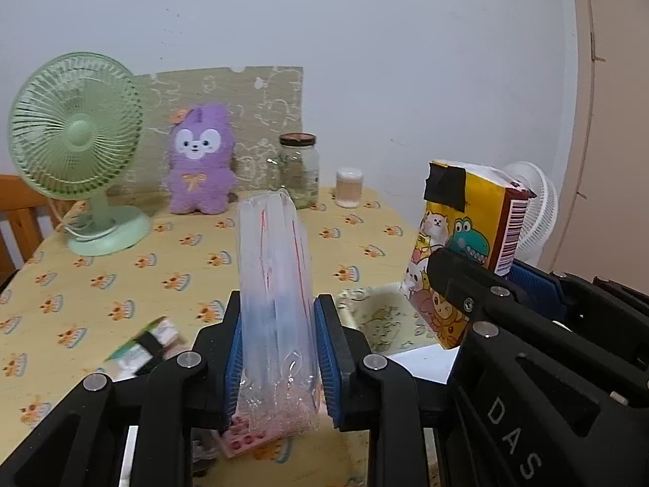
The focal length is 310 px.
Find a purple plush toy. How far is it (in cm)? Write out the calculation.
Pixel: (202, 140)
Opposite edges: (169, 158), (231, 158)
Size in the image = 231 - 169 = 62 px
Actual size ≈ 12.5 cm
Distance from the camera = focal length × actual size / size in the image = 310 × 12.5 / 62 = 62.5 cm
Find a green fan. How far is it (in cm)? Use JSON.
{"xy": [75, 116], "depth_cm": 34.3}
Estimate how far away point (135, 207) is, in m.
0.591
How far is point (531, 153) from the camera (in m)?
0.805
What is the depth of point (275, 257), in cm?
12.1
